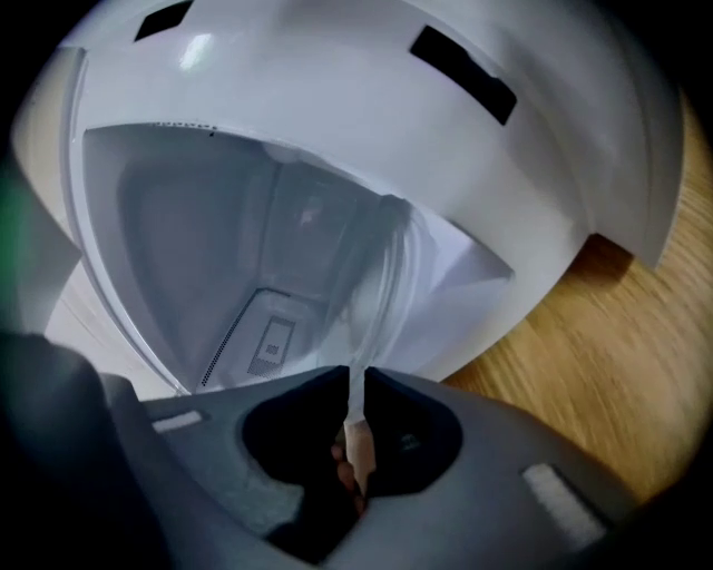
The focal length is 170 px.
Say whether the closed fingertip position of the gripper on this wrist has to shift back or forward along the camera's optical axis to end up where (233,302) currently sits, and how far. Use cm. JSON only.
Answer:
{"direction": "forward", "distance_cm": 14.8}

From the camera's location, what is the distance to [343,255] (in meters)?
0.314

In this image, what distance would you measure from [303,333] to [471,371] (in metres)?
0.312

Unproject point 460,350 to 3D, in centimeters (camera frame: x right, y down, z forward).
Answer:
(5.0, 3.2, 7.0)

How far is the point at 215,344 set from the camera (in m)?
0.205

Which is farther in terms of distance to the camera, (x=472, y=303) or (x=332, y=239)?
(x=332, y=239)

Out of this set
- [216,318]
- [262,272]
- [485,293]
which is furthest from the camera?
[262,272]

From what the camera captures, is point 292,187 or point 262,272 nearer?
point 292,187

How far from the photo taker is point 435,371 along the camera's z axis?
0.082 meters

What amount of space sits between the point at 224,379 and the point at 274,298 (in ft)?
0.643

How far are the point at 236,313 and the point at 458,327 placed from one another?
0.341 metres

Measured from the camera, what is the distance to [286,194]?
0.226 meters

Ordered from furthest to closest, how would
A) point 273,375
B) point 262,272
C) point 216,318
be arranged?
1. point 262,272
2. point 273,375
3. point 216,318

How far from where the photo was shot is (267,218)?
250mm

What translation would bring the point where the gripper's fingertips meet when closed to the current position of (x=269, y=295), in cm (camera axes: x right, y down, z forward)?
(-19.0, -2.6, 24.1)

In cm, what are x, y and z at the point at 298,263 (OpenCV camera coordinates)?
(-11.9, -4.1, 32.3)

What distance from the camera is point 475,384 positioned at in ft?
0.276

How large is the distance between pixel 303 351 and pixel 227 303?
16.2 centimetres

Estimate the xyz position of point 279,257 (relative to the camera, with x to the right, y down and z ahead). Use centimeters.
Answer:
(-15.4, -5.1, 31.0)

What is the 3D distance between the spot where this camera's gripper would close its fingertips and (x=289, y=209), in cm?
24.4

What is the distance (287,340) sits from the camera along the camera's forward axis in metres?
0.314

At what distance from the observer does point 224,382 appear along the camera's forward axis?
18.5 centimetres

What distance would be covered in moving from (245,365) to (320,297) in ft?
0.694

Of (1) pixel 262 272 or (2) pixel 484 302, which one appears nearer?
(2) pixel 484 302

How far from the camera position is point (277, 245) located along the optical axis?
29.1 centimetres

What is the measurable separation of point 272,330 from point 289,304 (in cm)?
7.0

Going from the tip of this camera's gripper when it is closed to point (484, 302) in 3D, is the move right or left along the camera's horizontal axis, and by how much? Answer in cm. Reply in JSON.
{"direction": "right", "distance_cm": 5.6}
